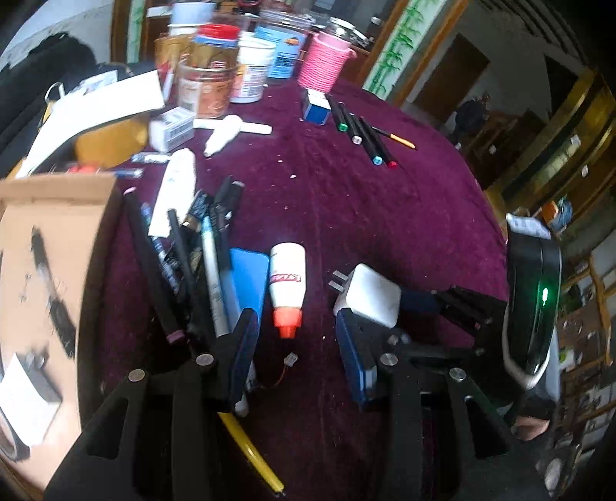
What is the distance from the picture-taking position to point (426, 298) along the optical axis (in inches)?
7.24

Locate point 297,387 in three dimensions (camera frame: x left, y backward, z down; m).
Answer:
(-0.001, -0.158, 0.100)

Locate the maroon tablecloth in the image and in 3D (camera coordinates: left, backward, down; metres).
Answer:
(347,193), at (-0.062, -0.283, -0.074)

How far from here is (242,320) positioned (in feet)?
0.346

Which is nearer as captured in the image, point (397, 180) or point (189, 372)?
point (189, 372)

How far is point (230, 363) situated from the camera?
0.075 meters

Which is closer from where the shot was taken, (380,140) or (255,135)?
(255,135)

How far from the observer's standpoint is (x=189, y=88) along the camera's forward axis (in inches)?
8.74

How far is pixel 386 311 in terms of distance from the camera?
7.04 inches

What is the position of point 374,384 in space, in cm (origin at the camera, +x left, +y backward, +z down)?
(-2.6, -6.8, 4.4)

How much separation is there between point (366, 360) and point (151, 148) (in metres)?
0.295

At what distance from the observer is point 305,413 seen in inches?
5.84

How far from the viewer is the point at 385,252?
0.254 metres

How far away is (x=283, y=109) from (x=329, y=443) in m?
0.447

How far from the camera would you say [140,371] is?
64mm

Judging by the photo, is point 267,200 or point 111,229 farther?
point 267,200

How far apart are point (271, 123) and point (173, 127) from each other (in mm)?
154

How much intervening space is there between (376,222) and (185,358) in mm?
246
